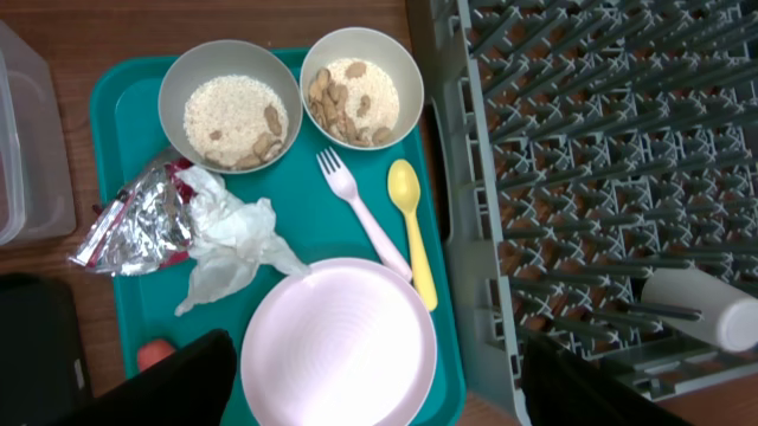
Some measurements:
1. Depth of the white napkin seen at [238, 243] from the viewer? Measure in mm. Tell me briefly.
343 mm, roughly.
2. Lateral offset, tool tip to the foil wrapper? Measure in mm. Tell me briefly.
Looks like 204 mm to the left.
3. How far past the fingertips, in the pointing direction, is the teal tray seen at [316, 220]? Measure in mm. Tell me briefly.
Estimated 273 mm.
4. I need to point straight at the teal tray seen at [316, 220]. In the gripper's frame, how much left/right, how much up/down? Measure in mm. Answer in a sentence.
You'd move 63 mm to the left and 104 mm down.
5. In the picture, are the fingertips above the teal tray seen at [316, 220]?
No.
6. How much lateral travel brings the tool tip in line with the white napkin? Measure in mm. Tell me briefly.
Approximately 126 mm to the left.
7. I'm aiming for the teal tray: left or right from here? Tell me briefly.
Left!
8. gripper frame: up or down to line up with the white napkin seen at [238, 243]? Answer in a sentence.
You'd move down.
